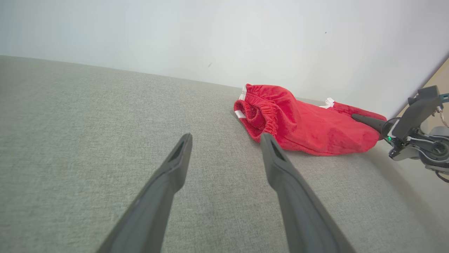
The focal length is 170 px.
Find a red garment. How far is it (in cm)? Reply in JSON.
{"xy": [312, 129], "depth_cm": 24.9}
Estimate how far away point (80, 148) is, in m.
0.155
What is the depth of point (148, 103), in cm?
24.1
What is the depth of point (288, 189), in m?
0.071
